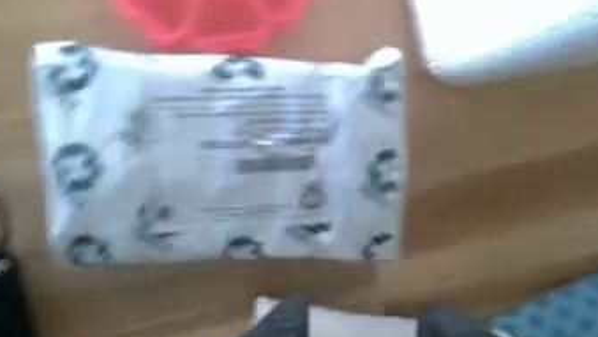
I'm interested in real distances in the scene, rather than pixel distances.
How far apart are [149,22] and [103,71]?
0.164ft

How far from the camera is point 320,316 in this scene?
0.31 meters

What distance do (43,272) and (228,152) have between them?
13.1 cm

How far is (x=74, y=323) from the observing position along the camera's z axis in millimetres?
322

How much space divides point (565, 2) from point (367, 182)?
135mm

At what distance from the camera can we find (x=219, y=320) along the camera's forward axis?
33.5 cm

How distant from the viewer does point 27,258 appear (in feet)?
1.05

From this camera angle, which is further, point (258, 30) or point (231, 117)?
point (258, 30)

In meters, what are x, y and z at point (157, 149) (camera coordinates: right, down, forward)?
(-0.069, -0.009, 0.286)

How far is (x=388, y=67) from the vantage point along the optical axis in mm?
307

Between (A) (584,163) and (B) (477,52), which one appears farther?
(A) (584,163)

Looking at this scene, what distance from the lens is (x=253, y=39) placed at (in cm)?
32.4

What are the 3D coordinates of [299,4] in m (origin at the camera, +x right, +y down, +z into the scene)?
(0.000, -0.090, 0.328)

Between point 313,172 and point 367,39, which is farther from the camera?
point 367,39

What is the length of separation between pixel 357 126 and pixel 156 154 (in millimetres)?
103

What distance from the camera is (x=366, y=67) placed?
30.6 cm

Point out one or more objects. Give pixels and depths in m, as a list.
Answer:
- white printed packet (221, 150): 0.291 m

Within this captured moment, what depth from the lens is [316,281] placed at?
0.34 metres
